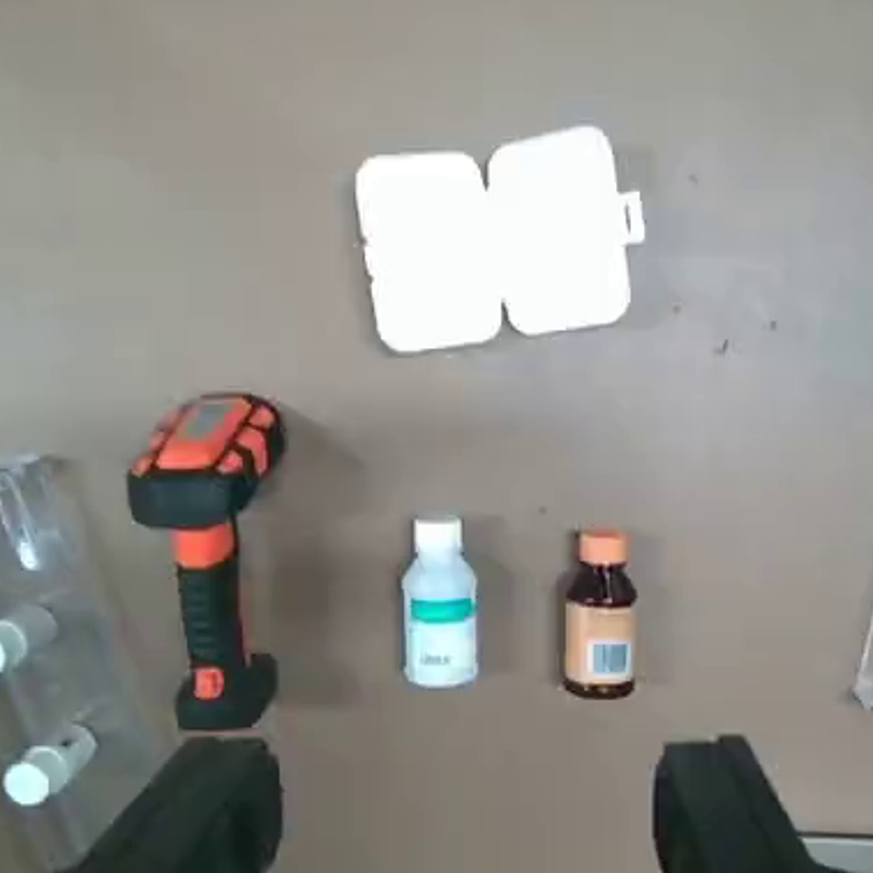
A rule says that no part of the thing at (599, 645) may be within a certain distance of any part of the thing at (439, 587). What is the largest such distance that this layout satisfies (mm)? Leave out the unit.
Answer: 53
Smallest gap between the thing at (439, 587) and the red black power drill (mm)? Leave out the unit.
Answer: 75
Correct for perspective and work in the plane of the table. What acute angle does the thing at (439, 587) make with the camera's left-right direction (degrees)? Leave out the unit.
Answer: 88
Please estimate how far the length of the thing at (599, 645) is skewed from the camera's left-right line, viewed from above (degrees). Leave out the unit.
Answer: 88
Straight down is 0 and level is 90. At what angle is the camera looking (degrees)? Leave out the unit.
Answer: 9
